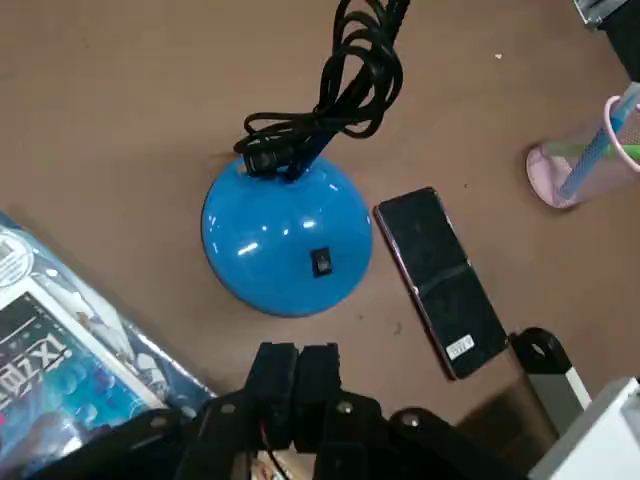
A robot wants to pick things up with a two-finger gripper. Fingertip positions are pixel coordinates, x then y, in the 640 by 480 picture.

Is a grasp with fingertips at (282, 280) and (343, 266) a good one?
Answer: Yes

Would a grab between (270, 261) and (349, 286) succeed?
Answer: Yes

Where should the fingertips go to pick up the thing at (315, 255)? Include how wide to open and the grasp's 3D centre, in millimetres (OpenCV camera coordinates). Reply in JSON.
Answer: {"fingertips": [[290, 272], [333, 263]], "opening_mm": 36, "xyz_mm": [-8, 18, 294]}

